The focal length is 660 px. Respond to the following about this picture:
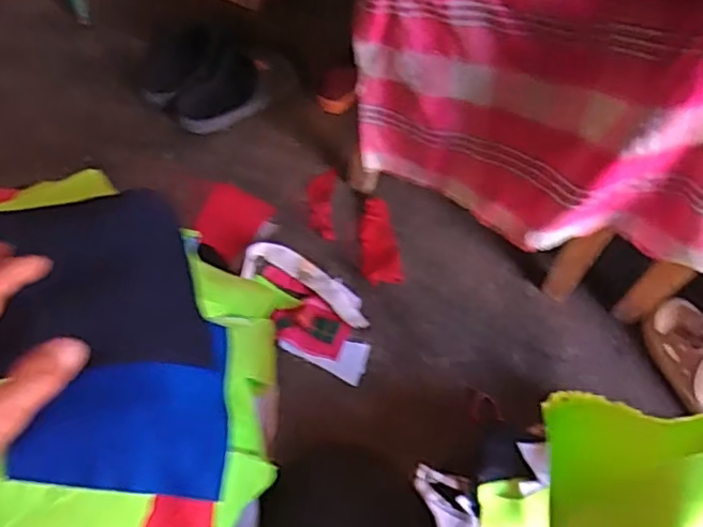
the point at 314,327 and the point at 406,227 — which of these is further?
the point at 406,227

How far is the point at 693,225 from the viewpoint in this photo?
0.68 metres

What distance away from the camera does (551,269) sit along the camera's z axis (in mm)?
972

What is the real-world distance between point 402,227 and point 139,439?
2.412ft

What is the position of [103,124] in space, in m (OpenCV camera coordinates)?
(-0.417, -0.234, 1.090)

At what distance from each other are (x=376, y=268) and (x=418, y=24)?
0.36m

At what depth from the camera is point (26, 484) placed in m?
0.33

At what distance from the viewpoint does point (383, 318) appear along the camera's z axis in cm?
96.2

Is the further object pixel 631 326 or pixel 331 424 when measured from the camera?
pixel 631 326

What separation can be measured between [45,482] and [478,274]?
2.577ft

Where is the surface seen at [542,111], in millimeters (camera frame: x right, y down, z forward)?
(215, -171, 754)

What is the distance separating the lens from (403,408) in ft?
2.91

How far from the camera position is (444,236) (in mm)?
1049

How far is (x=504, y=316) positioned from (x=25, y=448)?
2.421 ft

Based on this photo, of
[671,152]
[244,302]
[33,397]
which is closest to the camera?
[33,397]

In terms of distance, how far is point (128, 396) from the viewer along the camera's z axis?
366 mm

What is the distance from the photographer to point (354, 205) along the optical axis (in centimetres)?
106.3

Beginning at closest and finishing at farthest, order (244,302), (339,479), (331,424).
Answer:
1. (339,479)
2. (244,302)
3. (331,424)

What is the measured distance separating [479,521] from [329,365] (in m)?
0.29

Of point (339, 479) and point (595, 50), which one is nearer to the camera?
point (339, 479)

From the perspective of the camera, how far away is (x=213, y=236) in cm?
98.1

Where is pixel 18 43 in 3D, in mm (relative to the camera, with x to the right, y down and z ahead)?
(-579, -384, 1121)

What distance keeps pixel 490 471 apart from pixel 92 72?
925mm
